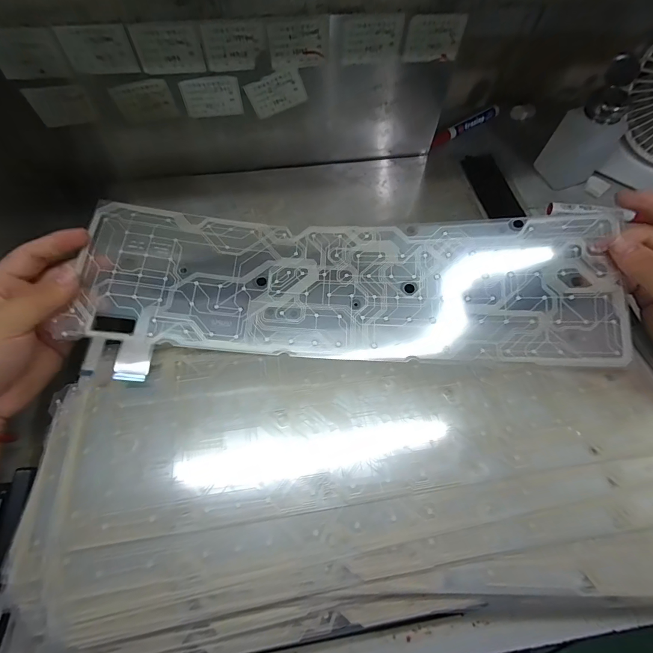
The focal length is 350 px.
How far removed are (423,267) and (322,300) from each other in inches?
3.56

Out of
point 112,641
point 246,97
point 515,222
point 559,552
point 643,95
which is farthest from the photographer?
point 643,95

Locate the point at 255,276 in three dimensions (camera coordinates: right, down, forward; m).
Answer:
(-0.060, -0.042, 0.294)

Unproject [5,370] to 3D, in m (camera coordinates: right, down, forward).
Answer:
(-0.222, 0.030, 0.239)

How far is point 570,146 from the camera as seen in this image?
42.6 cm

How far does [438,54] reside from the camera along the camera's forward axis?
364 millimetres

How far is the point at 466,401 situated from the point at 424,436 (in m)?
0.04

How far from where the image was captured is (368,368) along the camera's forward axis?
0.27m

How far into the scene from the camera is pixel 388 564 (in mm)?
211

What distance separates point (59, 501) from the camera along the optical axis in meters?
0.22

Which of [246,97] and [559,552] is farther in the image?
[246,97]

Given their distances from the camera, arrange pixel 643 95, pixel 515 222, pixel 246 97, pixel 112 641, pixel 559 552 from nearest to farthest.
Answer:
1. pixel 112 641
2. pixel 559 552
3. pixel 515 222
4. pixel 246 97
5. pixel 643 95

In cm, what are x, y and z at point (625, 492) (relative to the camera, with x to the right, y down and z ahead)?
(20.0, 11.1, 23.2)

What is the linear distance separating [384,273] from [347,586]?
0.729 ft

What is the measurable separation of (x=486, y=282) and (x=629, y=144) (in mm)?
338

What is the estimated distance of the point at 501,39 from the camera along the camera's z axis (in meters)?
0.50

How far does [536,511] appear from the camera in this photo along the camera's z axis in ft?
0.74

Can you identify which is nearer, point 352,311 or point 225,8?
point 225,8

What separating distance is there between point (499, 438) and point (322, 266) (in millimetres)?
191

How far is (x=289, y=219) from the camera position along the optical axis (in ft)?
1.35

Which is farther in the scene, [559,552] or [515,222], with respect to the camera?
[515,222]

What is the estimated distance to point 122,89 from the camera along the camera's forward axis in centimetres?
35.4

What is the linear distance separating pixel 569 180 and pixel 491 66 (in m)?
0.23
